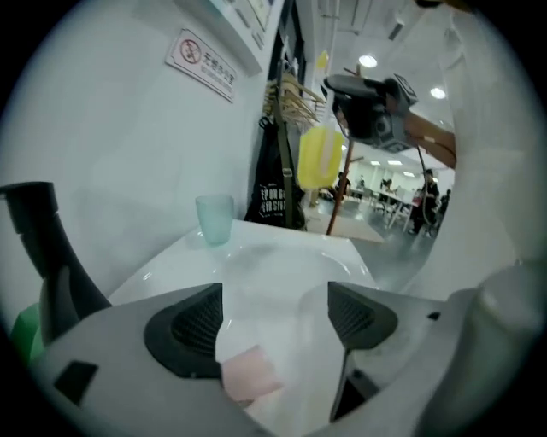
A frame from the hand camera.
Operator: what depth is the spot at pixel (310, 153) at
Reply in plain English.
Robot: The camera is 14 cm from the spot at pixel (310, 153).
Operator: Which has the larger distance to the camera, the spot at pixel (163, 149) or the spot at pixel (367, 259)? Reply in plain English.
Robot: The spot at pixel (367, 259).
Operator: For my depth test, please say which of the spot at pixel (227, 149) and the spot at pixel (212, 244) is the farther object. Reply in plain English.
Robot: Farther: the spot at pixel (227, 149)
